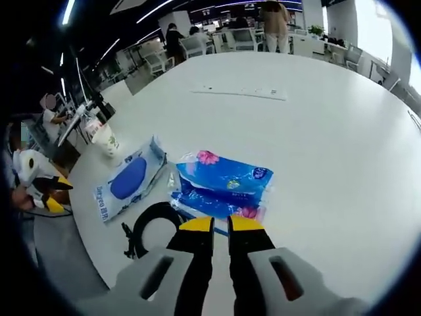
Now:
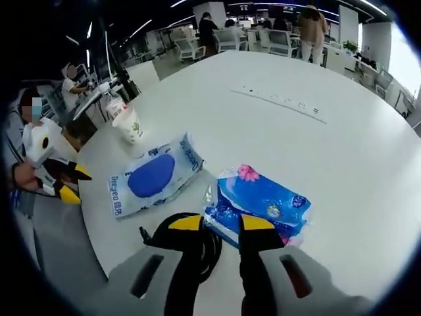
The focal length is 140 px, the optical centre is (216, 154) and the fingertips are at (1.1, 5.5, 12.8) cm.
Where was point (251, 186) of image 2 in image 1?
[211, 168]
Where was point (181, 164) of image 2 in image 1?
[151, 163]
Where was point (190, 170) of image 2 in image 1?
[157, 165]
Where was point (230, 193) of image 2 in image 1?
[190, 175]
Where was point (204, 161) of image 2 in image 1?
[167, 154]
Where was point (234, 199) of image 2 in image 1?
[194, 180]
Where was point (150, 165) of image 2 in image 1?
[127, 170]
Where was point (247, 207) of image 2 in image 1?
[206, 185]
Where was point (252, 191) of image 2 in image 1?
[212, 171]
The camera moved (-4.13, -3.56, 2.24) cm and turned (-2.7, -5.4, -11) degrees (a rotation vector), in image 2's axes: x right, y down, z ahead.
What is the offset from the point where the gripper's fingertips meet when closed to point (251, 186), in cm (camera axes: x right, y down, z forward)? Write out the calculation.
Match in image 1: (211, 168)
Lens distortion: small
Without the rotation = (211, 168) rotated by (2.7, 5.4, 11) degrees = (222, 161)
Disparity in x = 222 − 251 = -29 px
Pixels from centre = 222 − 216 = 6 px
Depth = (focal length × move right − pixels from centre × move ahead) ÷ disparity = (140 × (-4.13) − 6 × 2.24) ÷ (-29) = (-578.2 − 13.44) ÷ (-29) = -591.64 ÷ (-29) = 20.4 cm
Right of the camera ≈ 5.3 cm
Down from the camera ≈ 4.9 cm
Offset = (right, down, depth) − fingertips = (5.3, 4.9, 20.4) − (1.1, 5.5, 12.8) = (4.2, -0.6, 7.6) cm
Between the fingers? no
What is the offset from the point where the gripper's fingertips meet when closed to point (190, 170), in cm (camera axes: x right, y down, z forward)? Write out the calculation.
Match in image 1: (157, 165)
Lens distortion: small
Without the rotation = (157, 165) rotated by (2.7, 5.4, 11) degrees = (172, 148)
Disparity in y = 148 − 170 = -22 px
Pixels from centre = 148 − 154 = -6 px
Depth = (focal length × move down − pixels from centre × move ahead) ÷ disparity = (140 × (-3.56) − (-6) × 2.24) ÷ (-22) = (-498.4 − (-13.44)) ÷ (-22) = -484.96 ÷ (-22) = 22.0 cm
Right of the camera = (x − centre x) × depth ÷ focal length = (190 − 216) × 22.0 ÷ 140 = -4.1 cm
Down from the camera = (y − centre y) × depth ÷ focal length = (170 − 154) × 22.0 ÷ 140 = 2.5 cm
Offset = (right, down, depth) − fingertips = (-4.1, 2.5, 22.0) − (1.1, 5.5, 12.8) = (-5.2, -3.0, 9.2) cm
Between the fingers? no
